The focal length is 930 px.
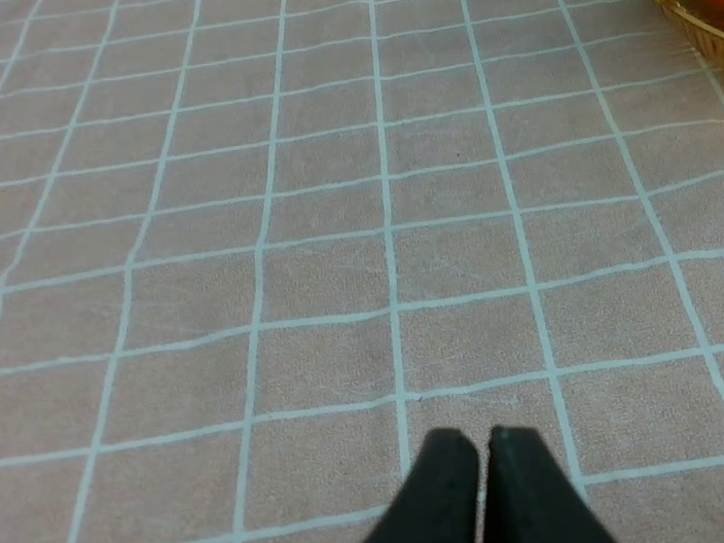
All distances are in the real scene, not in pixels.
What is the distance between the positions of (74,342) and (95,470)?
0.06m

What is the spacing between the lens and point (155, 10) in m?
0.53

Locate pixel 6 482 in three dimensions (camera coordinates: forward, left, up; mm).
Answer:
(293, 105, -63)

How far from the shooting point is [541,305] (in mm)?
305

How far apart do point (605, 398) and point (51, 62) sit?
0.36 m

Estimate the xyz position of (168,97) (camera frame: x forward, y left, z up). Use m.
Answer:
(0.458, 0.092, 0.084)

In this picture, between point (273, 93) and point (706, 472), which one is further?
point (273, 93)

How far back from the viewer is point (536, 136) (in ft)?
1.24

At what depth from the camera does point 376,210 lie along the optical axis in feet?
1.19

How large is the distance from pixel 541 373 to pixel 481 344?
24 millimetres

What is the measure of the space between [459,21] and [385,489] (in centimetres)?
28.1

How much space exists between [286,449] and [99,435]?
62 mm

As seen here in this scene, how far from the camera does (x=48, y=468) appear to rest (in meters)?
0.29

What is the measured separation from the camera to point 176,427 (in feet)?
0.97

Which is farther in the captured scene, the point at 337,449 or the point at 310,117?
the point at 310,117

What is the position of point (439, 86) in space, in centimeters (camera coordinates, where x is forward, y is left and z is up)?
(42.2, -3.5, 8.5)

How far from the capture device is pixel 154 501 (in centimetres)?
27.6

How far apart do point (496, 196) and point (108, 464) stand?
0.545 feet

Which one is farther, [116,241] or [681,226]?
[116,241]

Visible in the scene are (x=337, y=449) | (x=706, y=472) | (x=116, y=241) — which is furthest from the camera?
(x=116, y=241)

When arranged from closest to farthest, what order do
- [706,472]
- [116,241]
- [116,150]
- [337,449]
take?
[706,472] → [337,449] → [116,241] → [116,150]

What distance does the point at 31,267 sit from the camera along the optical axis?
372 millimetres

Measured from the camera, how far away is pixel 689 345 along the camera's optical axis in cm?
28.1
